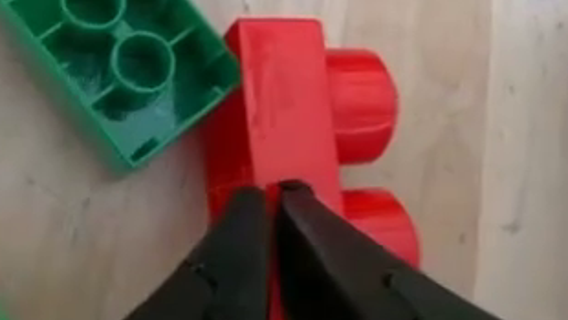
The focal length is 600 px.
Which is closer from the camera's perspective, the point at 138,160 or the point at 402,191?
the point at 138,160

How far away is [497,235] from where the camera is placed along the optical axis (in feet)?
0.467

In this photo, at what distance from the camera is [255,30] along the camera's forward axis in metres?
0.099

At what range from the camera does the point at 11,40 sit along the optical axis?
3.92 inches

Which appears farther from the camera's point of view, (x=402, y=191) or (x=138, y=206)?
(x=402, y=191)

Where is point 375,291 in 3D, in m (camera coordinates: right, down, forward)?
(0.010, 0.015, 0.069)

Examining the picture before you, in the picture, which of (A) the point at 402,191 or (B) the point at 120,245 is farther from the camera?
(A) the point at 402,191

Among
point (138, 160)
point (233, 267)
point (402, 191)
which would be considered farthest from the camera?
point (402, 191)

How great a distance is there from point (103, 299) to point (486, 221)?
0.285 ft

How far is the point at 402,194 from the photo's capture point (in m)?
0.132

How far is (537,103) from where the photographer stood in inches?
5.90

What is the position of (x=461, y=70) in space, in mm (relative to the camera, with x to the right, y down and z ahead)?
(40, -21, 141)

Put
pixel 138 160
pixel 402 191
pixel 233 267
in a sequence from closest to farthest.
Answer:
pixel 233 267, pixel 138 160, pixel 402 191

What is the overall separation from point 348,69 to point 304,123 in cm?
1.6

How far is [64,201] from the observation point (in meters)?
0.102

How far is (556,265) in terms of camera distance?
14.9cm

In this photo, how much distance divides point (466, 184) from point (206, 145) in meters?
0.063

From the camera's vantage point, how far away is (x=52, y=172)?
0.333 ft

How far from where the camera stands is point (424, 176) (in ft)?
0.443

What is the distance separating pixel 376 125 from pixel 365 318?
0.053 meters

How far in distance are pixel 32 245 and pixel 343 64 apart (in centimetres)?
6.4

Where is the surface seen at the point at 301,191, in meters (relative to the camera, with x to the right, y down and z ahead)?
(0.003, 0.005, 0.105)

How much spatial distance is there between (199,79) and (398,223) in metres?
0.044
